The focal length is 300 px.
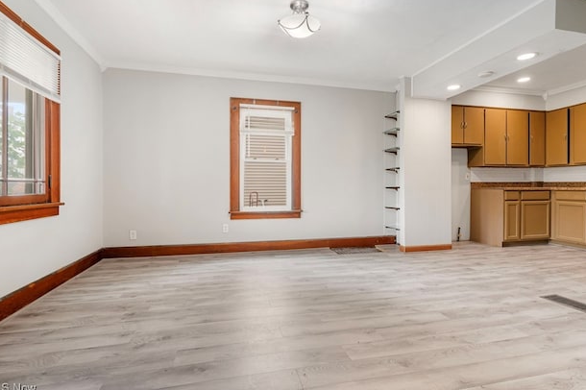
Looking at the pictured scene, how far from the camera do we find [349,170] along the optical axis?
4.85 meters

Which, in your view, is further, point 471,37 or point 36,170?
point 471,37

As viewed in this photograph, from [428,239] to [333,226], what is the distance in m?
1.49

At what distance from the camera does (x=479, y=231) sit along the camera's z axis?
537 centimetres

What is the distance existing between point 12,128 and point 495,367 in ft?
12.1

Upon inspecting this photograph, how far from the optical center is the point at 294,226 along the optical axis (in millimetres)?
4633

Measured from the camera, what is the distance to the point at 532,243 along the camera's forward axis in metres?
5.28

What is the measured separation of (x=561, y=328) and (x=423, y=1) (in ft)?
9.17

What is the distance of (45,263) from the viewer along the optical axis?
8.80ft

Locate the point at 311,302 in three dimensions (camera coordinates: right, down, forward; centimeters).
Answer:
(16, 91, 254)

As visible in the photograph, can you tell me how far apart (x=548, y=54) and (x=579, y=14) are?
20.6 inches

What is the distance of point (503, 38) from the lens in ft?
9.92

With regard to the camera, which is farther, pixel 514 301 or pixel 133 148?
pixel 133 148

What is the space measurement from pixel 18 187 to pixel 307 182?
11.0 ft

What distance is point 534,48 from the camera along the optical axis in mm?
2965

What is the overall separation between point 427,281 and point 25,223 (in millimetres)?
3702

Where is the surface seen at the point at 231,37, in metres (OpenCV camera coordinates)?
(-0.68, -1.75, 3.32)

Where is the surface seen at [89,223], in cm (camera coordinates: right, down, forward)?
(-246, 34, 359)

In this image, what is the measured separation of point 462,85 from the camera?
4.06 metres

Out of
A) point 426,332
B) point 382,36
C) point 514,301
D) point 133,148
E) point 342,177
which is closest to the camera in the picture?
point 426,332

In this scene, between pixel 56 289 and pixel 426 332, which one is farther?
pixel 56 289

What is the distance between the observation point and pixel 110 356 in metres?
1.68

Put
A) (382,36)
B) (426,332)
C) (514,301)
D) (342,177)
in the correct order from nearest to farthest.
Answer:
(426,332) < (514,301) < (382,36) < (342,177)
